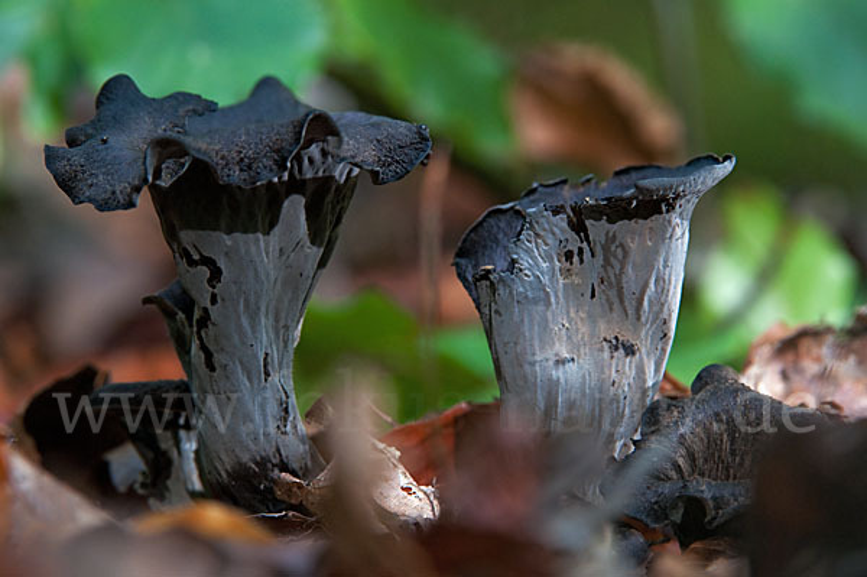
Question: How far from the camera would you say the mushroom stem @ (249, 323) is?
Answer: 25.7 cm.

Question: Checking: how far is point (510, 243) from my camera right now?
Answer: 25.4 cm.

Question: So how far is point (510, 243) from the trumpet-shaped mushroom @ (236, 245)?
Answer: 4.9 cm.

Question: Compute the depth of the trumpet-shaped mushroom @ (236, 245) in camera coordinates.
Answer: 25.1 cm.

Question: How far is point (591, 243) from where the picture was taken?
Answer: 25.3 cm.

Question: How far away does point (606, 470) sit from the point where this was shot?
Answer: 25.3 cm.

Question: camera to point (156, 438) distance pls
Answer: 27.2 cm.

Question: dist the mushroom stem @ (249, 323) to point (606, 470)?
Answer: 7.0 cm.

